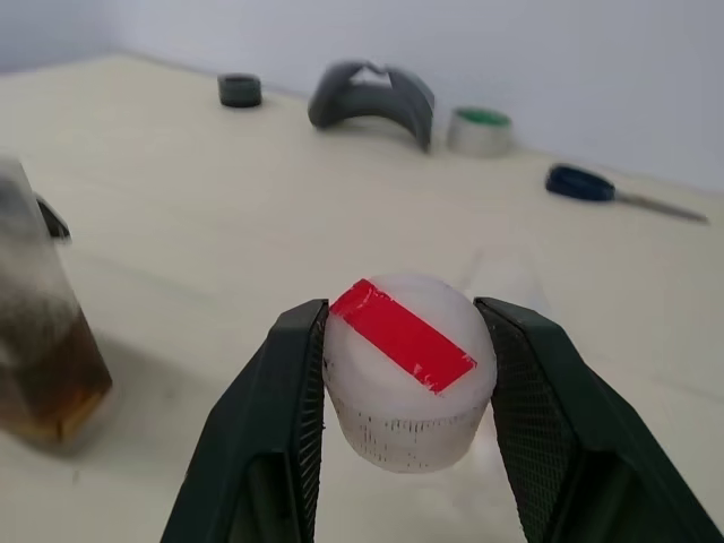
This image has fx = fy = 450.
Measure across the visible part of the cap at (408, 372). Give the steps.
Actual span ≈ 4.0 cm
Opposite edges: (401, 470), (416, 274)
Span in the image = √((416 - 401)² + (470 - 274)²) = 197 px
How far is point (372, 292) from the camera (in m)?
0.09
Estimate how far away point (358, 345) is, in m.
0.08
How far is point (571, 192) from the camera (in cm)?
51.5
